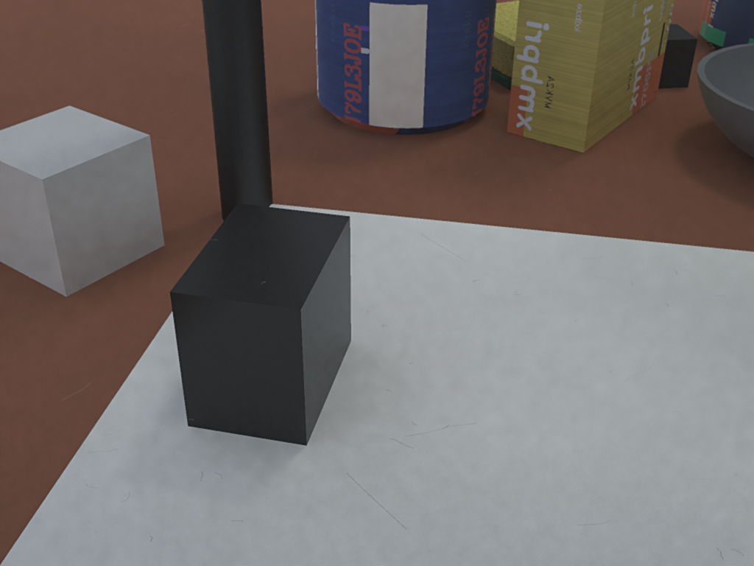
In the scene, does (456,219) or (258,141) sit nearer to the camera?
(258,141)

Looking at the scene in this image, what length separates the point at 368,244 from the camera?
0.338m

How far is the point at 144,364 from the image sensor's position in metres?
0.276

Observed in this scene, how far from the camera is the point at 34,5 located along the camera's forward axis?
61.7 cm

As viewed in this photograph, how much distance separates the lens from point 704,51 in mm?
547

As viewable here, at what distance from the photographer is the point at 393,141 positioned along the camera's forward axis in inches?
17.00

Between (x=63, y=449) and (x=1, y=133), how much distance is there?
130mm

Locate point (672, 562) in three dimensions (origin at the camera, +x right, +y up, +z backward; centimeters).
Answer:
(6.9, -6.5, -21.4)

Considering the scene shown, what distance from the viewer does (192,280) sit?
234mm

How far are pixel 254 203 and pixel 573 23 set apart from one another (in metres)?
0.161

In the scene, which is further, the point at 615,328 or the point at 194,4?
the point at 194,4

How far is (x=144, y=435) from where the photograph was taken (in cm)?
25.0

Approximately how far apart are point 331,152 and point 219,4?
0.385ft

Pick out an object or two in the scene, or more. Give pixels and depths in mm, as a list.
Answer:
- block [76,198]: 307 mm

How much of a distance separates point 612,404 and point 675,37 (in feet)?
0.954

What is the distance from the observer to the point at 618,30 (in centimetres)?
40.8

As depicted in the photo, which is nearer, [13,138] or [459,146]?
[13,138]

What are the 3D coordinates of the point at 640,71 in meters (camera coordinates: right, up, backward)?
(0.130, 0.104, -0.450)
